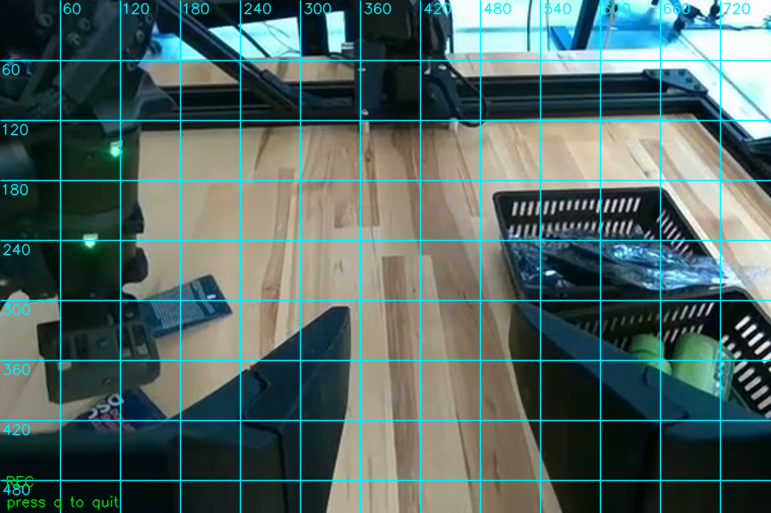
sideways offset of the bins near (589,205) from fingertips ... right 16 centimetres
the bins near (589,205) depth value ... 44 centimetres
